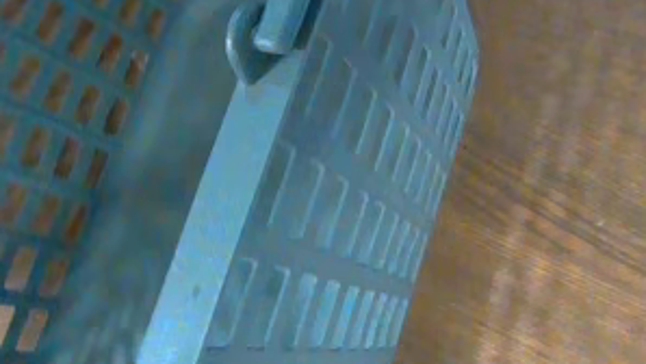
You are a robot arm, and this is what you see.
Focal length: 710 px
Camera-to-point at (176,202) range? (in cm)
about 48.8 cm
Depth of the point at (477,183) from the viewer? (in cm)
about 43.5 cm
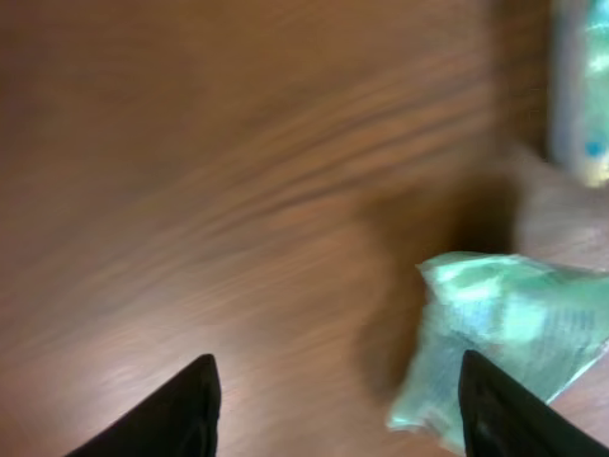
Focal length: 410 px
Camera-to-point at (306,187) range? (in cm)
about 17.9 cm
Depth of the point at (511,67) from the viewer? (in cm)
about 15.5 cm
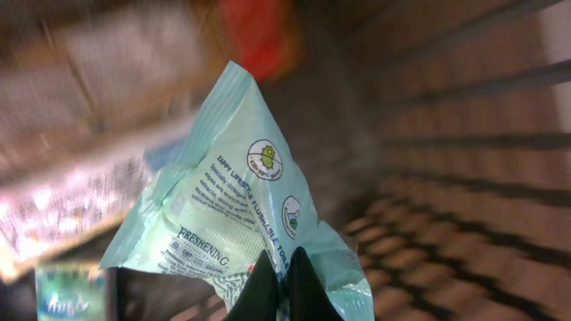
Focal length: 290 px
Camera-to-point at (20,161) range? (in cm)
about 20.2 cm
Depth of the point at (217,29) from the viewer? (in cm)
about 22.3 cm
